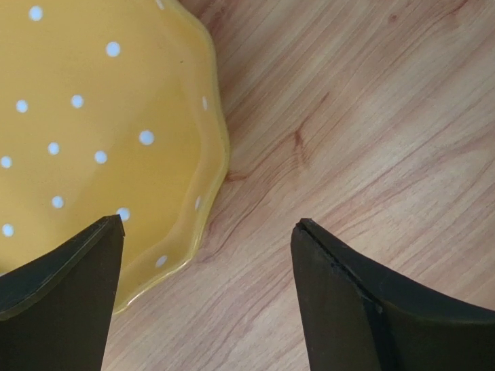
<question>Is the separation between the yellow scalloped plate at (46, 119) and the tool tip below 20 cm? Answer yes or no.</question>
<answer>Yes</answer>
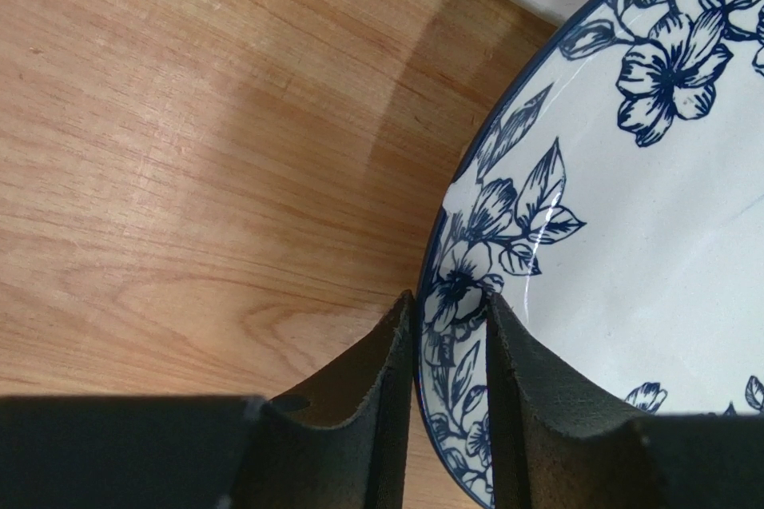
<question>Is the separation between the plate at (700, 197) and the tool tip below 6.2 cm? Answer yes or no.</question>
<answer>No</answer>
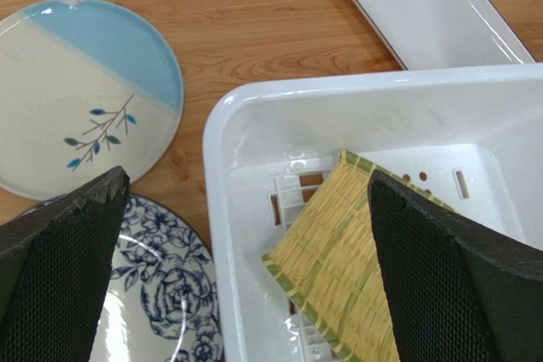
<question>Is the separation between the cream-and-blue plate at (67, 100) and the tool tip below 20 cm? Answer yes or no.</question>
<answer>No</answer>
